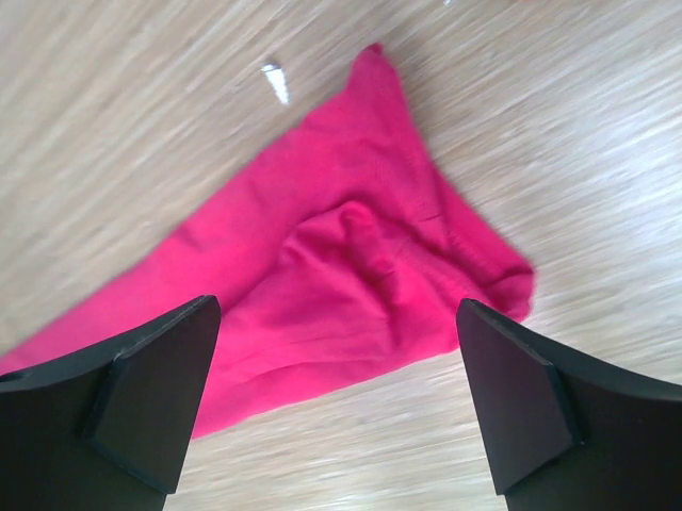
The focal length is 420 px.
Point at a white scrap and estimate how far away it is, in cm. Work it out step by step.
Pixel: (273, 71)
Endpoints: (268, 63), (289, 100)
Size in pixels = sqrt((289 - 268)**2 + (100 - 63)**2) = 43 px
Actual size ~ 2.8 cm
Distance = focal length * actual size / size in pixels = 420 * 2.8 / 43 = 27.3 cm
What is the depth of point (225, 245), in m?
0.335
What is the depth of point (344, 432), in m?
0.366
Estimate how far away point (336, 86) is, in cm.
27.0
